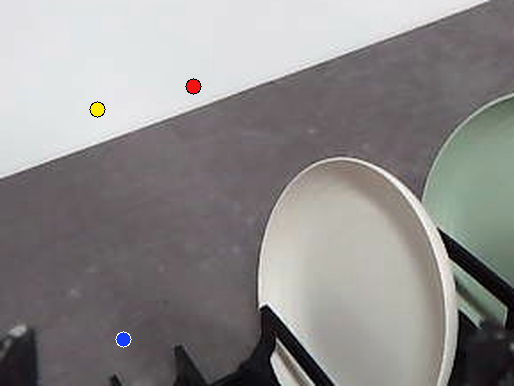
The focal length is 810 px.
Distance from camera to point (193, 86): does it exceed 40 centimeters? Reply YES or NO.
YES
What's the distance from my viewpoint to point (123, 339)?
68.0 centimeters
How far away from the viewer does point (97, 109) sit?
90.1 centimeters
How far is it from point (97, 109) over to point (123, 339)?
31.7 centimeters
